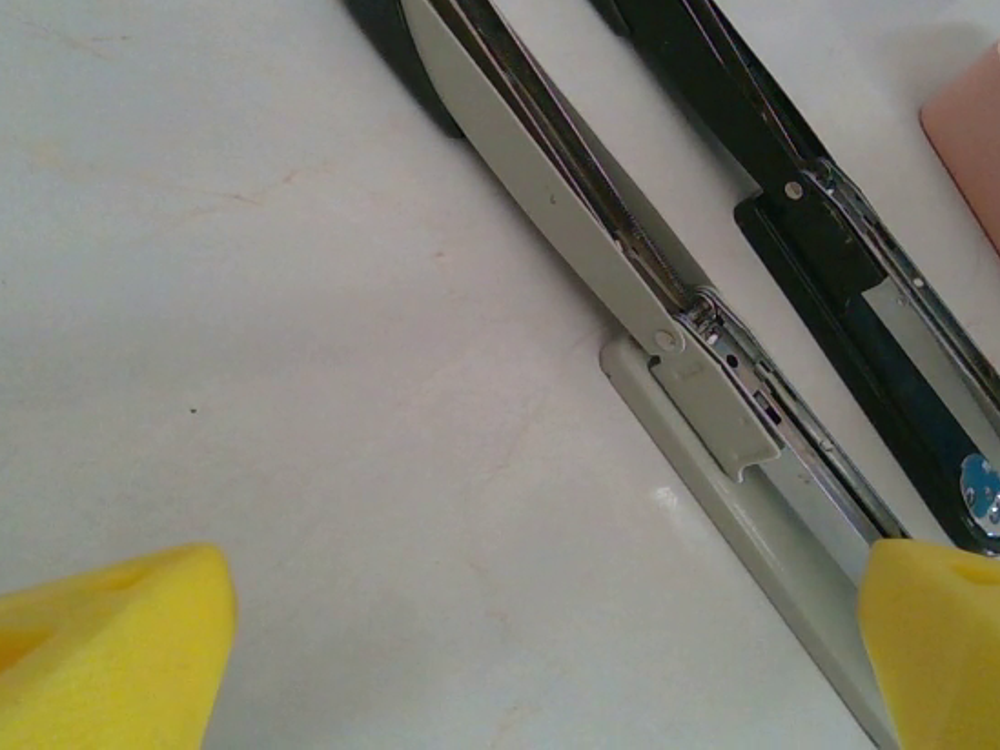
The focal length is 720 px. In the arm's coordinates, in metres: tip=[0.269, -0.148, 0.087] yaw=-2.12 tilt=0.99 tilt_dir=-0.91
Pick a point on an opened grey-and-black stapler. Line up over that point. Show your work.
Opened grey-and-black stapler: at (551, 184)
Going straight down, the gripper lands at: (382, 608)
Offset right in the picture ≈ 0.028 m
Offset up in the picture ≈ 0.102 m
Picture right, in the arm's axes = (cos(yaw), sin(yaw)) = (cos(-2.12), sin(-2.12)) = (-0.522, -0.853)
Picture up, in the arm's axes = (-sin(yaw), cos(yaw)) = (0.853, -0.522)
Move = offset right × picture right + offset up × picture up = 0.028 × (-0.522, -0.853) + 0.102 × (0.853, -0.522) = (0.072, -0.077) m
Target = tip + move = (0.269, -0.148) + (0.072, -0.077) = (0.341, -0.225) m
Distance to move = √(0.072² + (-0.077)²) = 0.105 m
Already lined up (within 0.02 m)? 0.105 ≥ 0.02, so no
